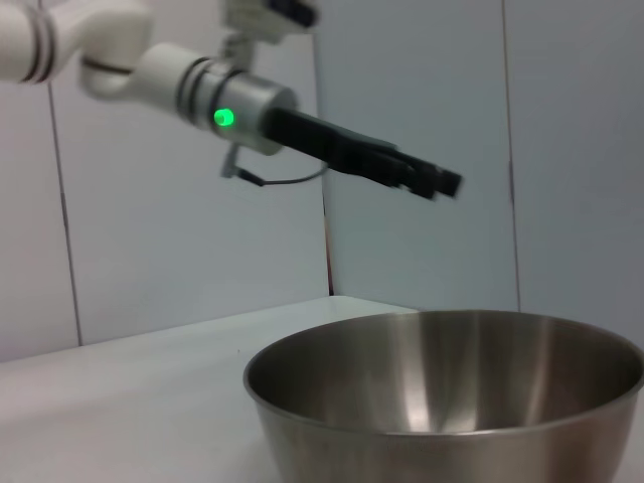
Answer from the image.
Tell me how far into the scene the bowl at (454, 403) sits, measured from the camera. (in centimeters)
The bowl at (454, 403) sits about 44.4 cm away.
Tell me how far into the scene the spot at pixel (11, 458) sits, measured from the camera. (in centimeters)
The spot at pixel (11, 458) sits about 47.6 cm away.
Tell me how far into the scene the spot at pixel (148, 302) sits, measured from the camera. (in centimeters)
The spot at pixel (148, 302) sits about 87.2 cm away.
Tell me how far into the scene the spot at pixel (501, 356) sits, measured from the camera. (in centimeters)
The spot at pixel (501, 356) sits about 43.6 cm away.
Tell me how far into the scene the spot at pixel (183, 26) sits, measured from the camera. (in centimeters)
The spot at pixel (183, 26) sits about 86.8 cm away.
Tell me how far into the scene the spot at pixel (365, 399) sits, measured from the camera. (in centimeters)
The spot at pixel (365, 399) sits about 44.7 cm away.
